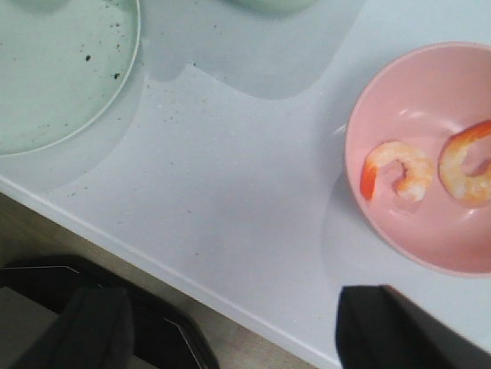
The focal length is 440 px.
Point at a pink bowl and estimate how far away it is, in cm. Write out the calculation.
Pixel: (443, 88)
Edges: (429, 46), (429, 267)
Span in pixels = 267 − 46 = 221 px
Real span ≈ 12.3 cm
Distance = focal length × real span / span in pixels = 440 × 12.3 / 221 = 24.5 cm
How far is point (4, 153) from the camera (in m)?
0.281
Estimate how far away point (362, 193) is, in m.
0.278
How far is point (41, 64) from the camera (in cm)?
30.4
